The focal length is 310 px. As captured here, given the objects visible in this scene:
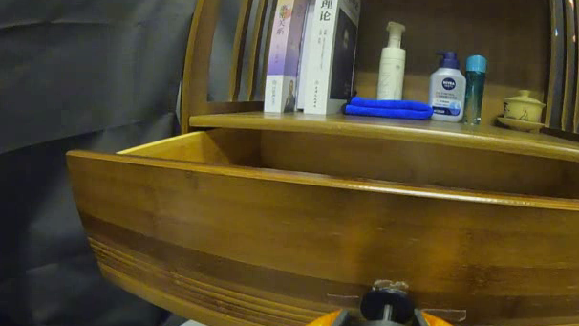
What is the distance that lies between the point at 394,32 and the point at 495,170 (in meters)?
0.333

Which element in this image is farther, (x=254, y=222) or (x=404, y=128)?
(x=404, y=128)

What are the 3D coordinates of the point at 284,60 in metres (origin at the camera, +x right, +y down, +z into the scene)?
(-0.017, -0.176, 0.455)

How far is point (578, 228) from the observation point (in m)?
0.093

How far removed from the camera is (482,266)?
115 mm

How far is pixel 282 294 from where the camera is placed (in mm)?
158

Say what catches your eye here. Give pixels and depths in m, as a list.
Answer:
- small lidded cup (523, 110): 0.417 m
- white pump bottle (392, 62): 0.495 m
- lotion bottle (447, 88): 0.456 m
- folded blue cloth (388, 109): 0.453 m
- countertop stand books (315, 45): 0.438 m

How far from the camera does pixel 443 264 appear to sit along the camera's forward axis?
122 millimetres

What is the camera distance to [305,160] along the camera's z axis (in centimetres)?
45.4

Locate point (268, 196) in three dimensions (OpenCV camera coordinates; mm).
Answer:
(-10, 18, 151)

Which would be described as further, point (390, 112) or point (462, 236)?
point (390, 112)

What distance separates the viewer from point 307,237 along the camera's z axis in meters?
0.146

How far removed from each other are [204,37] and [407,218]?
0.358 metres

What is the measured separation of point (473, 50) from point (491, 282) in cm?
60.1

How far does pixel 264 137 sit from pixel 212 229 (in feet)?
1.051

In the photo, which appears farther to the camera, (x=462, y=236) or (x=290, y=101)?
(x=290, y=101)

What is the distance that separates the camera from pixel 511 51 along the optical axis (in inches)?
19.39

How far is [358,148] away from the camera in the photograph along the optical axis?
1.377 feet
